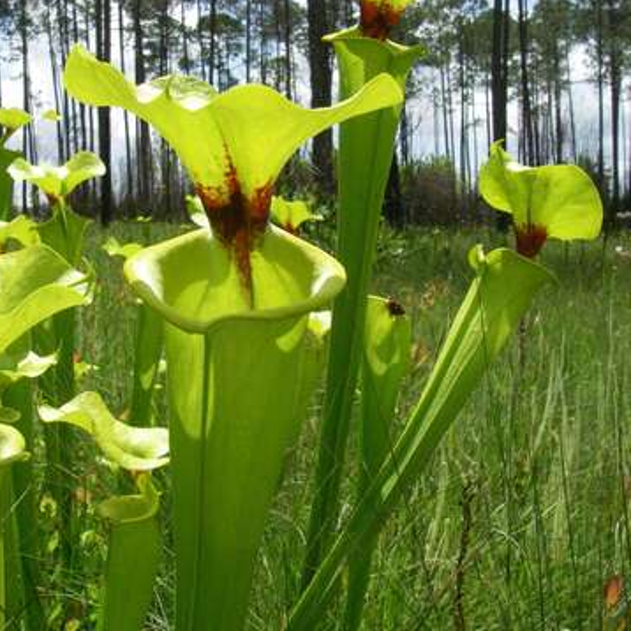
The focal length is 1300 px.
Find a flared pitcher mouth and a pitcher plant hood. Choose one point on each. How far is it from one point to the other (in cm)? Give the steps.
Flared pitcher mouth: pixel (217, 284), depth ≈ 48.7 cm
Pitcher plant hood: pixel (222, 138), depth ≈ 45.4 cm
Gap in the image plane ≈ 5.1 cm
Depth gap = 48.7 - 45.4 = 3.3 cm
Distance = sqrt(gap in the image plane^2 + depth gap^2) = sqrt(5.1^2 + 3.3^2) = 6.1 cm
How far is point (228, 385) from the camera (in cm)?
47.7
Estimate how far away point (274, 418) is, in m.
0.483
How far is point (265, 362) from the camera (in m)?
0.475
